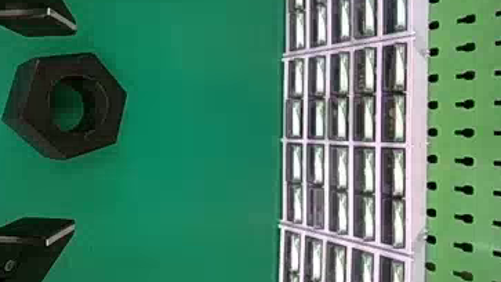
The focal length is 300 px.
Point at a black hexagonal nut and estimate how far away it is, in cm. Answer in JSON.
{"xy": [79, 71], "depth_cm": 25.0}
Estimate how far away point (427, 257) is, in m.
0.545
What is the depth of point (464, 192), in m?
0.518
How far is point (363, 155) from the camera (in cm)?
48.8
